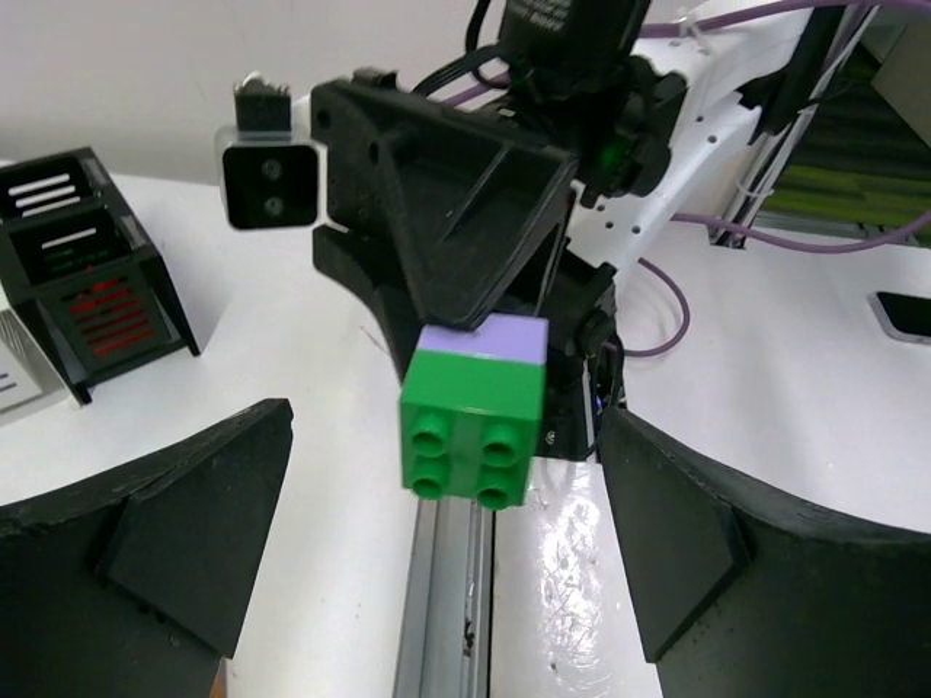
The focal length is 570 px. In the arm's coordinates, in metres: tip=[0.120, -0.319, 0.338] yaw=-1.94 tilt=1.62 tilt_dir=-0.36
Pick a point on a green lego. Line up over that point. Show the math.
Green lego: at (470, 407)
Where the gripper would land: (442, 418)
Error right in the image ≈ 0.006 m
Error up in the image ≈ -0.012 m
Image right, in the arm's axes = (cos(yaw), sin(yaw)) = (cos(-1.94), sin(-1.94)) = (-0.361, -0.933)
Image up, in the arm's axes = (-sin(yaw), cos(yaw)) = (0.933, -0.361)
Move = error right × image right + error up × image up = 0.006 × (-0.361, -0.933) + (-0.012) × (0.933, -0.361) = (-0.013, -0.001) m
New position = tip + move = (0.120, -0.319) + (-0.013, -0.001) = (0.107, -0.320) m
Distance to move = √((-0.013)² + (-0.001)²) = 0.013 m
Lined up already (within 0.02 m)? 0.013 < 0.02, so yes
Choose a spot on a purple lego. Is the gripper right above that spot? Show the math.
Purple lego: at (509, 338)
Where the gripper would land: (442, 418)
Error right in the image ≈ 0.016 m
Error up in the image ≈ 0.012 m
Image right, in the arm's axes = (cos(yaw), sin(yaw)) = (cos(-1.94), sin(-1.94)) = (-0.361, -0.933)
Image up, in the arm's axes = (-sin(yaw), cos(yaw)) = (0.933, -0.361)
Move = error right × image right + error up × image up = 0.016 × (-0.361, -0.933) + 0.012 × (0.933, -0.361) = (0.005, -0.019) m
New position = tip + move = (0.120, -0.319) + (0.005, -0.019) = (0.125, -0.338) m
Distance to move = √(0.005² + (-0.019)²) = 0.01965 m
Lined up (within 0.02 m)? 0.01965 < 0.02, so yes
